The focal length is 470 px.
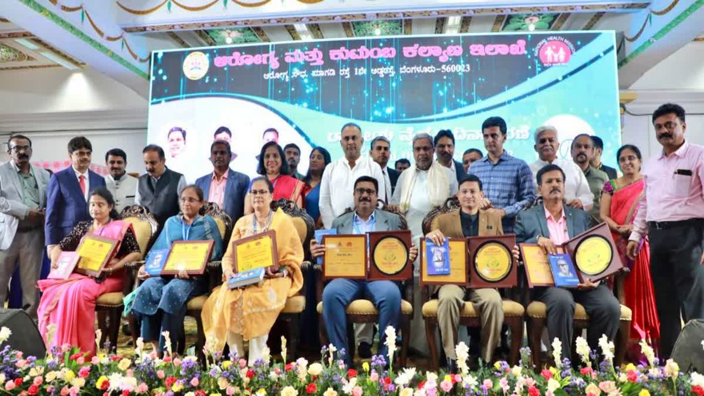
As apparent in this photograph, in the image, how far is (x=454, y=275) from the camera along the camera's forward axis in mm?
2932

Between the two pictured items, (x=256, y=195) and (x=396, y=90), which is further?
(x=396, y=90)

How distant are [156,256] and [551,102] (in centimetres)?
523

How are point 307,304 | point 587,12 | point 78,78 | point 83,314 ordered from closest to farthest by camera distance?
1. point 83,314
2. point 307,304
3. point 587,12
4. point 78,78

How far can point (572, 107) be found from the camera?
615 cm

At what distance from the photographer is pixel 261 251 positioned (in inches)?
122

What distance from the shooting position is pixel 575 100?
616 cm

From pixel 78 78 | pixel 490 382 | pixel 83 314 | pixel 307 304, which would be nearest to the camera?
pixel 490 382

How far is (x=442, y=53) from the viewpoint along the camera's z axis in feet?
20.8

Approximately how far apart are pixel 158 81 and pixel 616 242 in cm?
607

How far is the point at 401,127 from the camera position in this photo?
20.8 feet

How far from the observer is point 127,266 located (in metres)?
3.27

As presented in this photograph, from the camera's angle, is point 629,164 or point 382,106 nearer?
point 629,164

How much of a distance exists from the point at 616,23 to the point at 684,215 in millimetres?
5116

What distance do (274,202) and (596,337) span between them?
2323mm

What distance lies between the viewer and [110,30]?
628 centimetres

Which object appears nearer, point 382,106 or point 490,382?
point 490,382

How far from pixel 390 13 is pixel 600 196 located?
11.7ft

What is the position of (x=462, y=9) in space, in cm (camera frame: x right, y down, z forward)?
(140, -241, 596)

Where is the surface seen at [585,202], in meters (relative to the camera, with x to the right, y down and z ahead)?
(1.91, 0.04, 3.81)

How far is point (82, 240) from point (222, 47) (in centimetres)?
404

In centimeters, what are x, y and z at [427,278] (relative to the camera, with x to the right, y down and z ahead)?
(47, 51, 293)

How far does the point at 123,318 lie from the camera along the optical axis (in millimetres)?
4535
